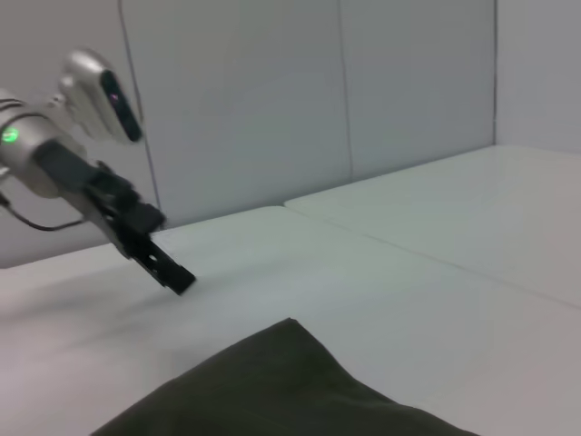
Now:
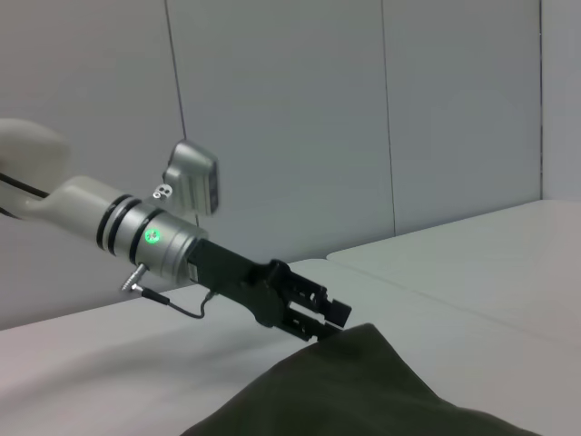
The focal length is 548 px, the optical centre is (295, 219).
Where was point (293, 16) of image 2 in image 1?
out of view
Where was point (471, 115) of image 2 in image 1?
[427, 61]
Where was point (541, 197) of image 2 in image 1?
[494, 143]
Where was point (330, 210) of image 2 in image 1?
[287, 157]
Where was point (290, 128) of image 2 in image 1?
[245, 73]
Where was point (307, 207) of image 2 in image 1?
[263, 154]
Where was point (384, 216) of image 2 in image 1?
[341, 163]
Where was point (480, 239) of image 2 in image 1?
[433, 184]
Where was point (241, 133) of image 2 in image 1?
[195, 78]
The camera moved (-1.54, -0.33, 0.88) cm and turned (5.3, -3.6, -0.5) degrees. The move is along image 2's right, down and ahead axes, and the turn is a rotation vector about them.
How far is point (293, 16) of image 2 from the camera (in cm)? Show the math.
In image 1: out of view, so can't triangulate
Depth ≈ 91.3 cm
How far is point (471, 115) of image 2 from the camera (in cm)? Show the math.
In image 1: (427, 61)
Lens distortion: small
With the camera's turn undone = (427, 61) rotated by (-5.3, 3.6, 0.5) degrees = (462, 114)
Disparity in x = 462 - 471 = -9 px, too small to triangulate
Depth ≈ 112.2 cm
